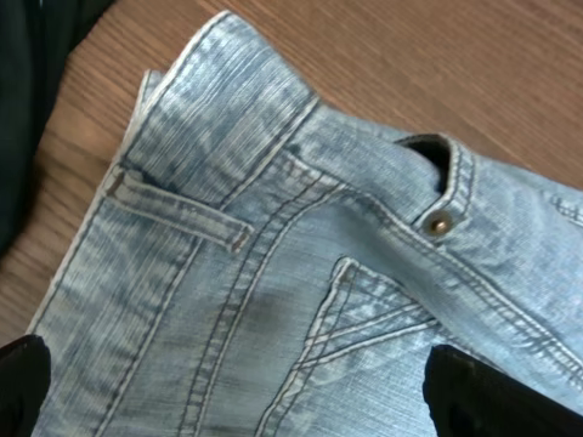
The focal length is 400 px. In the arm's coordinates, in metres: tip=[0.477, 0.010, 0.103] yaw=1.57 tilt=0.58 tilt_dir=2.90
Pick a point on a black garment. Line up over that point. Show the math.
Black garment: at (33, 32)
Going straight down, the gripper lands at: (207, 310)
Gap right in the picture ≈ -0.081 m
Gap up in the picture ≈ 0.125 m
Picture right, in the arm's axes = (cos(yaw), sin(yaw)) = (cos(1.57), sin(1.57)) = (0.001, 1.000)
Picture up, in the arm's axes = (-sin(yaw), cos(yaw)) = (-1.000, 0.001)
Move = gap right × picture right + gap up × picture up = -0.081 × (0.001, 1.000) + 0.125 × (-1.000, 0.001) = (-0.125, -0.081) m
New position = tip + move = (0.477, 0.010) + (-0.125, -0.081) = (0.352, -0.071) m
Length of the move = √((-0.125)² + (-0.081)²) = 0.149 m
Lined up before the move (within 0.02 m)? 0.149 ≥ 0.02, so no
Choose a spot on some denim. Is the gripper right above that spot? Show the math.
Denim: at (261, 289)
Going straight down, the gripper lands at: (207, 310)
Gap right in the picture ≈ 0.026 m
Gap up in the picture ≈ 0.011 m
Picture right, in the arm's axes = (cos(yaw), sin(yaw)) = (cos(1.57), sin(1.57)) = (0.001, 1.000)
Picture up, in the arm's axes = (-sin(yaw), cos(yaw)) = (-1.000, 0.001)
Move = gap right × picture right + gap up × picture up = 0.026 × (0.001, 1.000) + 0.011 × (-1.000, 0.001) = (-0.011, 0.026) m
New position = tip + move = (0.477, 0.010) + (-0.011, 0.026) = (0.466, 0.036) m
Length of the move = √((-0.011)² + 0.026²) = 0.028 m
Lined up (within 0.02 m)? 0.028 ≥ 0.02, so no
